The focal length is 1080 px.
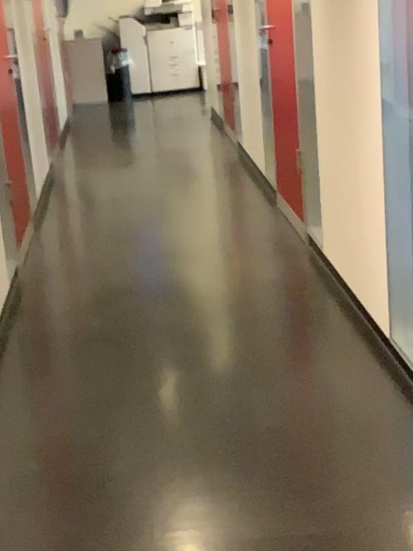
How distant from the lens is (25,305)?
4.92 metres

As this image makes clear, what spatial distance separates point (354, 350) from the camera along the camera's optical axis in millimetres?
4063

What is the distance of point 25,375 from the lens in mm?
4084

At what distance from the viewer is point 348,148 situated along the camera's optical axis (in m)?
4.17

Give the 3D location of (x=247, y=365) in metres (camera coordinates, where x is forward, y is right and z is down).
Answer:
(4.02, 0.15, 0.33)

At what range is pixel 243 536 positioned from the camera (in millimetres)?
2826

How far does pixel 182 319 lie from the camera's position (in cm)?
459

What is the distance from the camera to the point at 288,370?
394cm

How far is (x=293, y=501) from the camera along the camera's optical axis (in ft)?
9.83

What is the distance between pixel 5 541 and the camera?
2.89 meters
